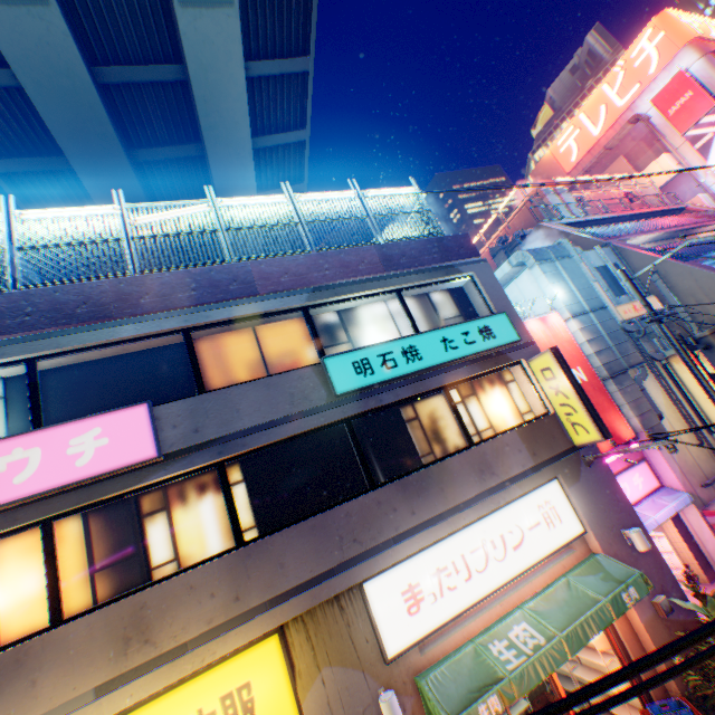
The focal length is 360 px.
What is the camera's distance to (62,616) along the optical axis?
215 inches

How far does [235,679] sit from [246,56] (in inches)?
809

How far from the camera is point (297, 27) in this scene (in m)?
15.2

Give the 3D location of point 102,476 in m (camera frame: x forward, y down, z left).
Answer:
(6.14, 2.04, 4.38)

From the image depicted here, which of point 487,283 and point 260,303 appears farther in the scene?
point 487,283

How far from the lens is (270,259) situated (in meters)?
9.06

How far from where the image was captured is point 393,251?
34.0ft

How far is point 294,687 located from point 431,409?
608 cm

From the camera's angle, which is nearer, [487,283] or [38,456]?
[38,456]

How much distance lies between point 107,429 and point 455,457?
7039mm

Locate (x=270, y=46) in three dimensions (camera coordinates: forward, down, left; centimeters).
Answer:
(1534, -1335, 371)

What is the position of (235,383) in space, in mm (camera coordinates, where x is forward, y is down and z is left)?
(8156, 599, 2791)

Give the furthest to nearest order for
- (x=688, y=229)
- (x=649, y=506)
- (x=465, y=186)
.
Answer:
(x=465, y=186) > (x=688, y=229) > (x=649, y=506)

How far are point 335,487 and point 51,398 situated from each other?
5.99 metres

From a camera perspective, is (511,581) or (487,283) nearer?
(511,581)

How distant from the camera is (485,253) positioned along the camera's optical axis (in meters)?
29.0

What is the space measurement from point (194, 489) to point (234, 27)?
51.5 feet

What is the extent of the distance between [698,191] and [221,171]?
127 feet

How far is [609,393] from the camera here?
1264cm

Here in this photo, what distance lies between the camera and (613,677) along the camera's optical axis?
1.34m

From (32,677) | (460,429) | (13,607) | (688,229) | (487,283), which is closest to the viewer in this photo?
(32,677)

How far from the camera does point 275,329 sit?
9.02m

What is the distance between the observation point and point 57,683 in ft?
16.6
